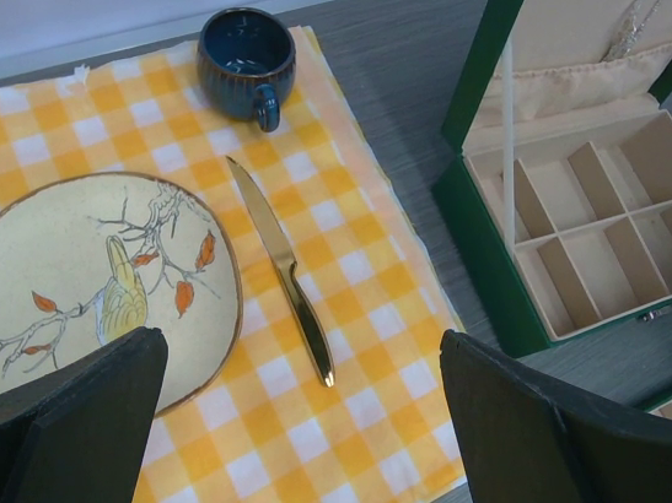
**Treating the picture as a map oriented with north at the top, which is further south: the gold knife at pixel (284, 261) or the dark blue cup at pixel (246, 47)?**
The gold knife.

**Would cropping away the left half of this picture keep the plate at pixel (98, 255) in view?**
No.

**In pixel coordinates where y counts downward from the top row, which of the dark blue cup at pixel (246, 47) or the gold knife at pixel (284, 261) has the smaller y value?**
The dark blue cup.

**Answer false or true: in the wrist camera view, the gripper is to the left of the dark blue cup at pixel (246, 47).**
False.

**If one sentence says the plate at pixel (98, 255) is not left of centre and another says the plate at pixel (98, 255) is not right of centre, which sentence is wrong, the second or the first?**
The first.

